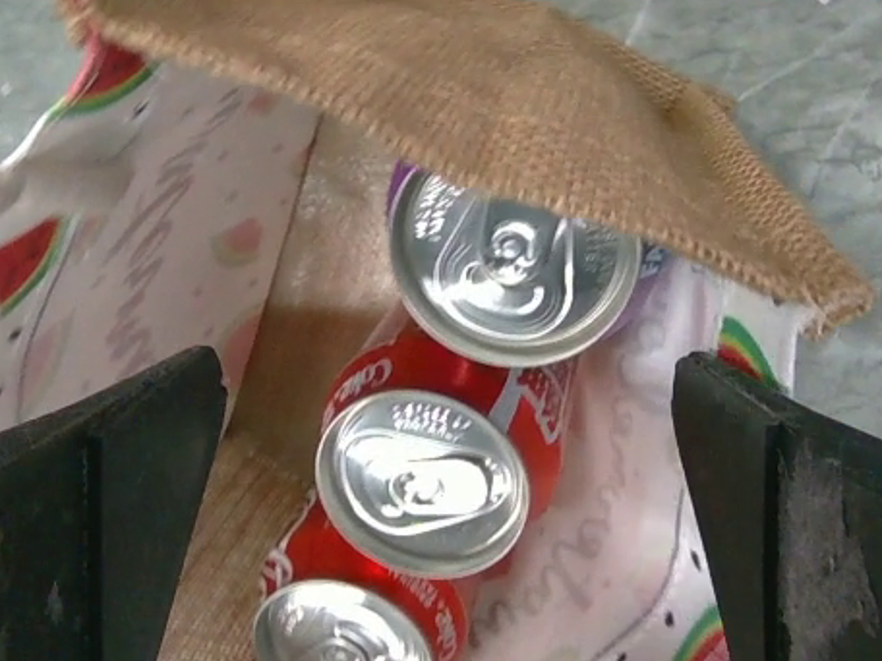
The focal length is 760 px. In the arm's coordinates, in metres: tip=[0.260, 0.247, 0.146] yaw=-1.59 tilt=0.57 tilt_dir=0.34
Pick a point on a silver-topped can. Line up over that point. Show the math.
Silver-topped can: at (515, 285)
Going straight down, the gripper lands at: (482, 321)
Error right in the picture ≈ 0.008 m
Error up in the picture ≈ 0.009 m
Picture right, in the arm's axes = (cos(yaw), sin(yaw)) = (cos(-1.59), sin(-1.59)) = (-0.019, -1.000)
Picture up, in the arm's axes = (-sin(yaw), cos(yaw)) = (1.000, -0.019)
Move = error right × picture right + error up × picture up = 0.008 × (-0.019, -1.000) + 0.009 × (1.000, -0.019) = (0.009, -0.008) m
Goal = tip + move = (0.260, 0.247) + (0.009, -0.008) = (0.269, 0.239) m
Distance to move = √(0.009² + (-0.008)²) = 0.012 m
Lined up before moving (within 0.02 m)? 0.012 < 0.02, so yes
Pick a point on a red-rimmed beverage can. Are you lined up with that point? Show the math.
Red-rimmed beverage can: at (356, 638)
Going straight down, the gripper lands at: (482, 321)
Error right in the picture ≈ -0.034 m
Error up in the picture ≈ -0.098 m
Picture right, in the arm's axes = (cos(yaw), sin(yaw)) = (cos(-1.59), sin(-1.59)) = (-0.019, -1.000)
Picture up, in the arm's axes = (-sin(yaw), cos(yaw)) = (1.000, -0.019)
Move = error right × picture right + error up × picture up = -0.034 × (-0.019, -1.000) + (-0.098) × (1.000, -0.019) = (-0.097, 0.036) m
Goal = tip + move = (0.260, 0.247) + (-0.097, 0.036) = (0.163, 0.283) m
Distance to move = √((-0.097)² + 0.036²) = 0.103 m
Lined up (within 0.02 m)? 0.103 ≥ 0.02, so no
